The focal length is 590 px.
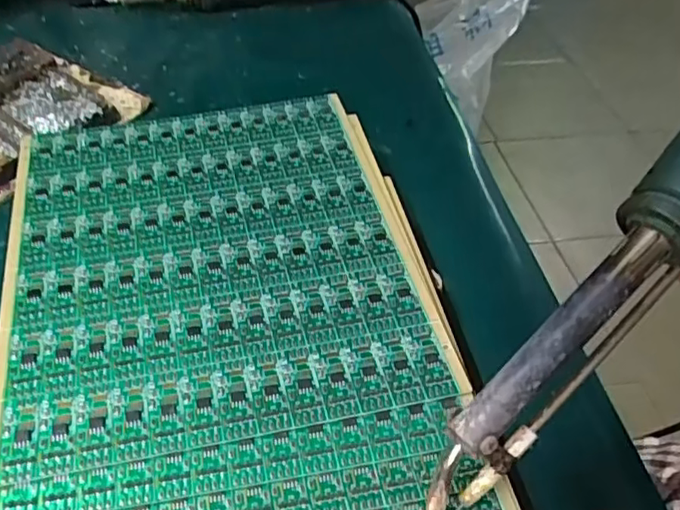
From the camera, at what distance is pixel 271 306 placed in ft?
0.76

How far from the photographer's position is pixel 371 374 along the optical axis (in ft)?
0.69

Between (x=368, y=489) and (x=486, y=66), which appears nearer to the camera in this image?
(x=368, y=489)

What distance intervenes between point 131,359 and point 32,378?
0.04 m

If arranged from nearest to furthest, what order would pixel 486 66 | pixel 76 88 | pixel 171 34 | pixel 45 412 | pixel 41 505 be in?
pixel 41 505 < pixel 45 412 < pixel 76 88 < pixel 171 34 < pixel 486 66

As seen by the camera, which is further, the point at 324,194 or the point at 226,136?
the point at 226,136

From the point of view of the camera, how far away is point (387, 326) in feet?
0.75

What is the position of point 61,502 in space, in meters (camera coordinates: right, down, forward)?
(-0.087, 0.077, 0.174)

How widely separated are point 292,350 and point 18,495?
0.10 meters

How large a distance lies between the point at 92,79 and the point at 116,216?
0.21 metres

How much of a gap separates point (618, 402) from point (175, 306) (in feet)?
3.73

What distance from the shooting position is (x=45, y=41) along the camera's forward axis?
1.543ft

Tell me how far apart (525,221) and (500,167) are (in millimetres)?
218

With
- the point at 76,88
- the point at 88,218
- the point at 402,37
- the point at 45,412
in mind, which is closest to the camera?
the point at 45,412

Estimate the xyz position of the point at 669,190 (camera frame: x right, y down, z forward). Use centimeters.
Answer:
(9.3, -1.7, 17.6)

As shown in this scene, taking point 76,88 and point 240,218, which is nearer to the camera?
point 240,218

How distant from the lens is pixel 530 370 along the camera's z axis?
0.560 ft

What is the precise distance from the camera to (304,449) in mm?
193

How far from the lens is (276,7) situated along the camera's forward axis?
20.38 inches

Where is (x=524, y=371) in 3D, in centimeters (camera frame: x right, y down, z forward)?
(5.3, 3.4, 17.1)

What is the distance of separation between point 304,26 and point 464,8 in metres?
0.65

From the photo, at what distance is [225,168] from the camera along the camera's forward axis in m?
0.29

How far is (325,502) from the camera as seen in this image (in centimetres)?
18.2
